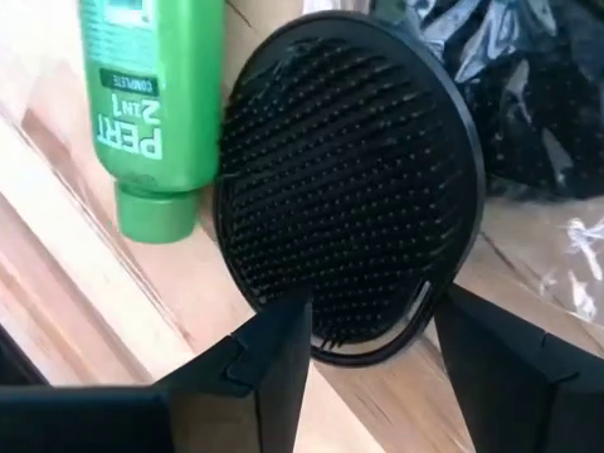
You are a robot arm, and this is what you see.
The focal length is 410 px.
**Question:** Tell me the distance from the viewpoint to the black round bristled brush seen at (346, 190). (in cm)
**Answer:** About 9 centimetres.

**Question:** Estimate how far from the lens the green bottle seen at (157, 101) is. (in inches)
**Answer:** About 4 inches.

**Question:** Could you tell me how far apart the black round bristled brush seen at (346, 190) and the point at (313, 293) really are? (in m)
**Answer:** About 0.03 metres.

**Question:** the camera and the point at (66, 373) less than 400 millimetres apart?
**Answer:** Yes.

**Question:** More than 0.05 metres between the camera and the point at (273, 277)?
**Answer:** Yes.

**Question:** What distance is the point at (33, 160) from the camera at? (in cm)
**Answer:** About 18 centimetres.

